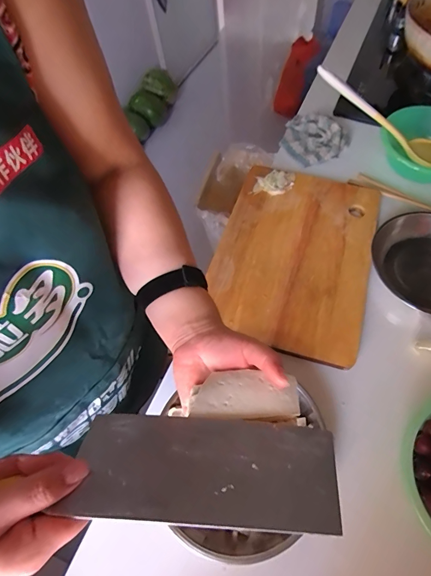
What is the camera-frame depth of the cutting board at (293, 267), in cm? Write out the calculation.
Edge pixels: (317, 176), (278, 351)
Real span across the line of sight ≈ 30.3 cm
Span in pixels = sqrt((317 - 278)^2 + (351 - 176)^2) = 179 px
Focal length ≈ 330 px
Depth = focal length * real span / span in pixels = 330 * 30.3 / 179 = 55.9 cm
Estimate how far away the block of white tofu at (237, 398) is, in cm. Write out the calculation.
Edge pixels: (190, 397), (299, 403)
Real span across the line of sight ≈ 10.0 cm
Span in pixels = sqrt((299 - 190)^2 + (403 - 397)^2) = 109 px
Depth = focal length * real span / span in pixels = 330 * 10.0 / 109 = 30.3 cm
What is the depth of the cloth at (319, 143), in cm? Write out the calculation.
Edge pixels: (280, 140), (350, 140)
Real span across the line of sight ≈ 14.7 cm
Span in pixels = 350 - 280 = 70 px
Depth = focal length * real span / span in pixels = 330 * 14.7 / 70 = 69.3 cm
